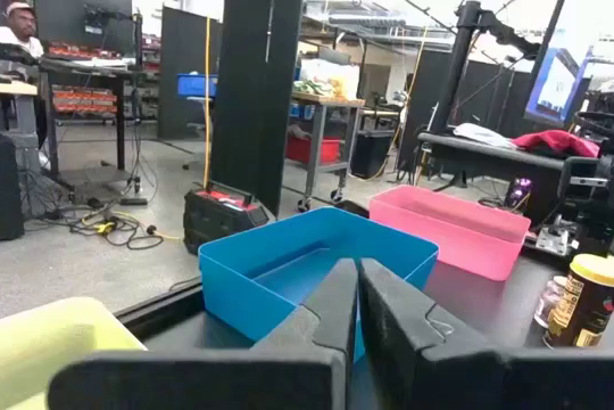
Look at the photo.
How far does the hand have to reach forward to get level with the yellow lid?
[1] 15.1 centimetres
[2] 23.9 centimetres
[2]
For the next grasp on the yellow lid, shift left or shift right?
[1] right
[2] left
[1]
